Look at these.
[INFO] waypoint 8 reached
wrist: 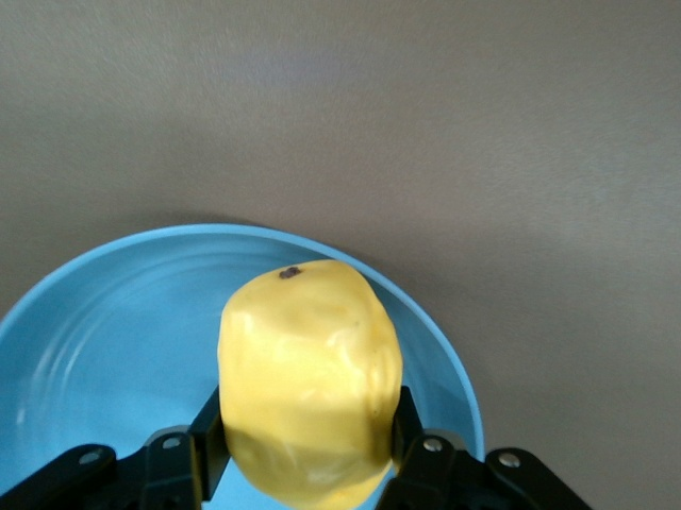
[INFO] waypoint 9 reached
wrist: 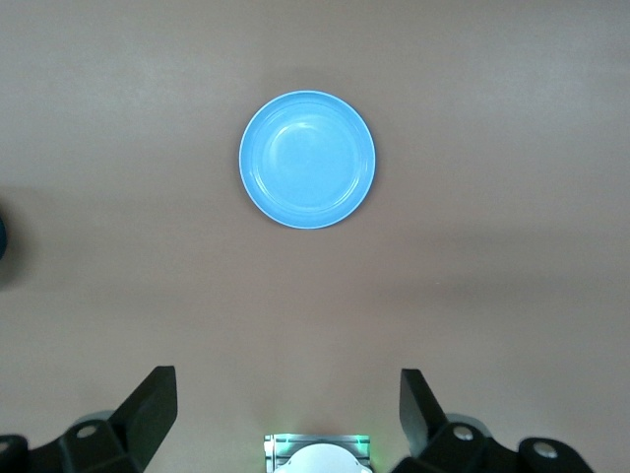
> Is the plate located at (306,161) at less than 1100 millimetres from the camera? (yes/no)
Yes.
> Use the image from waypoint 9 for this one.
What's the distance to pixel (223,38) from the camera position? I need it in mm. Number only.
538
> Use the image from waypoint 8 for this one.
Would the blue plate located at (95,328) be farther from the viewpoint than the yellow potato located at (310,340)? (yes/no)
Yes.
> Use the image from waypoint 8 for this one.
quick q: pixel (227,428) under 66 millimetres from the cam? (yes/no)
No.
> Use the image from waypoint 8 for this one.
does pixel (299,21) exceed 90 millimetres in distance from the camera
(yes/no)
Yes.
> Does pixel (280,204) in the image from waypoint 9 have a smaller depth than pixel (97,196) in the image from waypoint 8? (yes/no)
No.
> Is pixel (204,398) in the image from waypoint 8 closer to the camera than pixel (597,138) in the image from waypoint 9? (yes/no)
Yes.
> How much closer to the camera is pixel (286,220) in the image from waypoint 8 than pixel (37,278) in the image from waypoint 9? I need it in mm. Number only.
473
